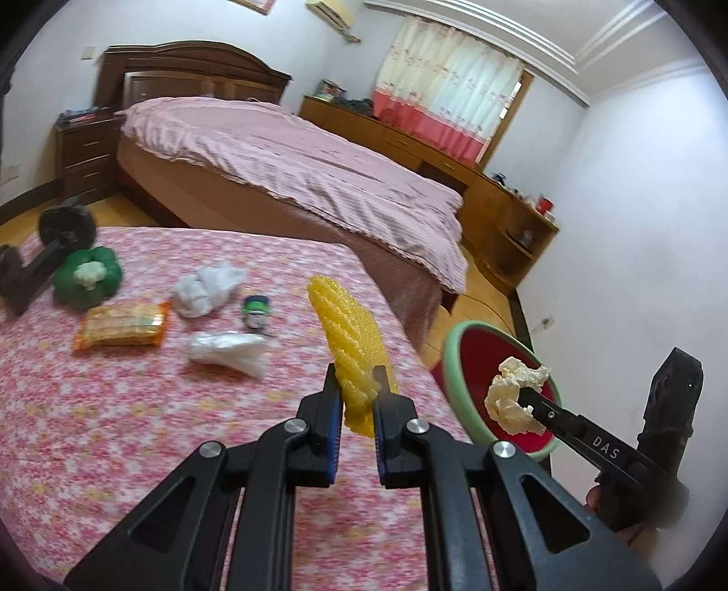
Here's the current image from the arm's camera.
[request] Check if the surface at (475, 248) is closer to camera than the surface at (411, 195).
[reply] no
[request] Estimate how far from the lens the bed near (296, 177) is. In mm, please. Digits only.
[reply] 902
[request] What distance is the surface at (222, 283) from the camera at, in mm? Digits only.
[reply] 261
[request] So how far away from us is the white plastic wrapper near (228, 353) in this picture, in mm? Digits only.
[reply] 210
[request] Is there a small green-capped bottle in view?
[reply] yes
